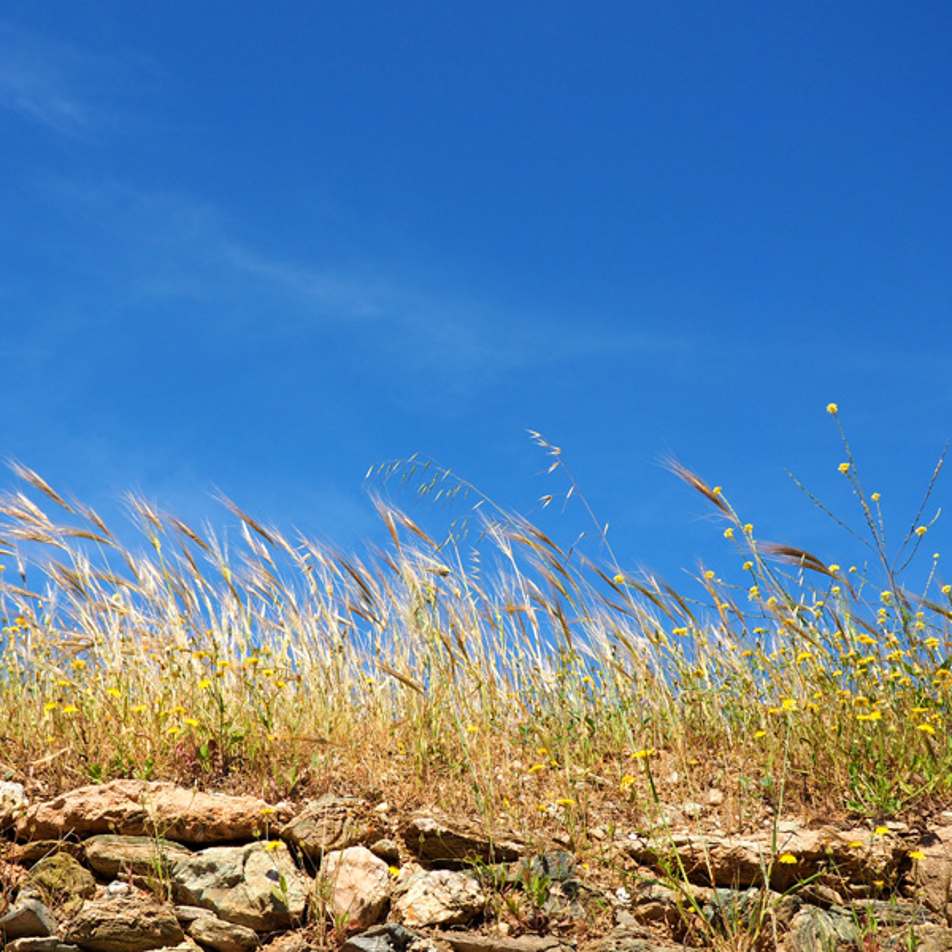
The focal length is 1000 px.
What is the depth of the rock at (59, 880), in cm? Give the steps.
Edges: (35, 863), (79, 905)
Actual size ≈ 23.5 cm
Apparent size = sqrt((79 - 35)^2 + (905 - 863)^2) = 61 px
Depth = focal length * actual size / apparent size = 1000 * 23.5 / 61 = 385.2 cm
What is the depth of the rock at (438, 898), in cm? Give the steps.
Edges: (393, 902), (485, 901)
Actual size ≈ 35.0 cm
Apparent size = sqrt((485 - 393)^2 + (902 - 901)^2) = 92 px
Depth = focal length * actual size / apparent size = 1000 * 35.0 / 92 = 380.4 cm
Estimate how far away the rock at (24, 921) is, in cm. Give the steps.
Edges: (0, 923), (57, 923)
Actual size ≈ 21.1 cm
Apparent size = 57 - 0 = 57 px
Depth = focal length * actual size / apparent size = 1000 * 21.1 / 57 = 370.2 cm
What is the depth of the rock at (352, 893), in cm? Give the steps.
Edges: (352, 846), (352, 930)
Actual size ≈ 31.8 cm
Apparent size = 930 - 846 = 84 px
Depth = focal length * actual size / apparent size = 1000 * 31.8 / 84 = 378.6 cm
